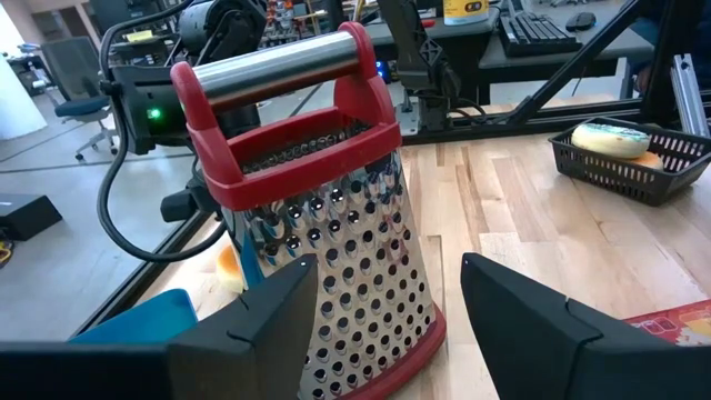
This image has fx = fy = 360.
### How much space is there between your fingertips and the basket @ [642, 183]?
Roughly 44.1 cm.

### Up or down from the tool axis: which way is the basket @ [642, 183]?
Down.

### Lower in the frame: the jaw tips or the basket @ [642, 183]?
The jaw tips.

